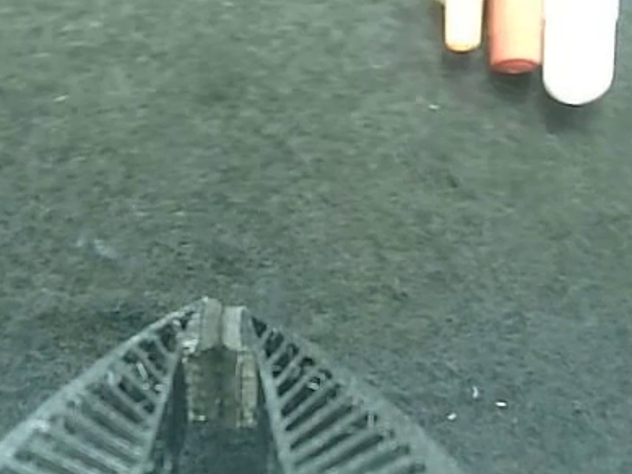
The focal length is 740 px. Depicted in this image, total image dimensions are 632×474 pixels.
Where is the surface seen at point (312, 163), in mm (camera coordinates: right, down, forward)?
(-1, -15, 150)

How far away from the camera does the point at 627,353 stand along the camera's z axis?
14.8 cm

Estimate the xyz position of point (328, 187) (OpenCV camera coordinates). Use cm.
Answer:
(0.3, -1.0, 14.9)

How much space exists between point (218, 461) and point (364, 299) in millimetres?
42

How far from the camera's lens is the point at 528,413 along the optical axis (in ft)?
0.479

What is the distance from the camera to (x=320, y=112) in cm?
15.1

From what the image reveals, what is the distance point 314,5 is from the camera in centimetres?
15.3

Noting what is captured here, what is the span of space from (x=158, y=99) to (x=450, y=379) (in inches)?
3.19

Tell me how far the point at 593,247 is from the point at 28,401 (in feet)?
0.378

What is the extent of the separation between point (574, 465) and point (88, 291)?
0.099m

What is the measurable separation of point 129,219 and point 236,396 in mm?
45

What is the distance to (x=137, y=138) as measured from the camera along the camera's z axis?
150 millimetres

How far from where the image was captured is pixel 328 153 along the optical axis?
0.150 meters

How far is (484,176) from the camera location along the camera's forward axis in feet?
0.492

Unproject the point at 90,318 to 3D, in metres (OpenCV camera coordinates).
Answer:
(-0.045, 0.017, 0.146)

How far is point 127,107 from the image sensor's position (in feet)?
0.493

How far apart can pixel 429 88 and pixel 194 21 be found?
0.167 feet

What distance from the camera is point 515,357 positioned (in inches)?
5.78
